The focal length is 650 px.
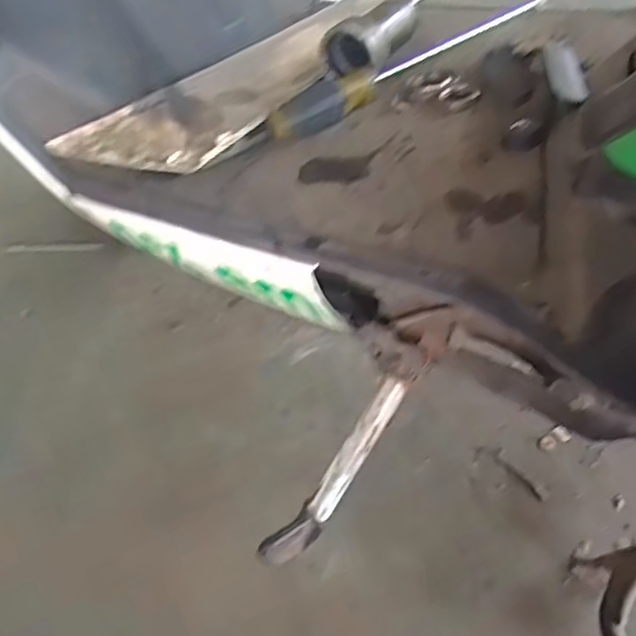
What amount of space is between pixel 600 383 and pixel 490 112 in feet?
0.896

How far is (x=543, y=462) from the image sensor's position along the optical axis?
75.0cm

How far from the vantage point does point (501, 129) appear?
49.8 cm

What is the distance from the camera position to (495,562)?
69.6cm

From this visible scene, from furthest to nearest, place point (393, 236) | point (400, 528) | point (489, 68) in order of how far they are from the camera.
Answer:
1. point (400, 528)
2. point (489, 68)
3. point (393, 236)

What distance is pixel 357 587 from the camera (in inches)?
27.77

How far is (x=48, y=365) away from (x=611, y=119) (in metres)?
0.826

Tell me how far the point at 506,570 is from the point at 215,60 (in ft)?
2.014

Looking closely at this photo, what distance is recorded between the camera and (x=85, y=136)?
54.8cm

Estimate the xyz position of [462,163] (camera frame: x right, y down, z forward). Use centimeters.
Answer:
(10.9, -11.6, 48.2)

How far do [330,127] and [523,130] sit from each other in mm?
164

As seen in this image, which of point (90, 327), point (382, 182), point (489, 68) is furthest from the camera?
point (90, 327)

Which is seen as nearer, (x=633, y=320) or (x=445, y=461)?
(x=633, y=320)

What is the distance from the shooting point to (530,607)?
0.664 m

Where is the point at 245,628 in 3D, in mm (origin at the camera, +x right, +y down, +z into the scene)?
(-80, 343, 711)

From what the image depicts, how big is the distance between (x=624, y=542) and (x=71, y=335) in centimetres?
79.6

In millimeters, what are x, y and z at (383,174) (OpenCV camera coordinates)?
(51, -110, 498)

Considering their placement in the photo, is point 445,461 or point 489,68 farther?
point 445,461

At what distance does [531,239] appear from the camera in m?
0.412

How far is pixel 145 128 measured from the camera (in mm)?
566

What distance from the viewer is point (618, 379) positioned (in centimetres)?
32.8

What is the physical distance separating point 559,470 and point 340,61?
511mm

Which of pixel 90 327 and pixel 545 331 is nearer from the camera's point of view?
pixel 545 331
